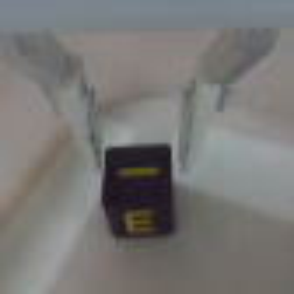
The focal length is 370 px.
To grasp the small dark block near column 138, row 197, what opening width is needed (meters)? I'd put it at 0.032 m.
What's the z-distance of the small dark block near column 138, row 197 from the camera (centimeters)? Roughly 17.4 cm from the viewpoint.
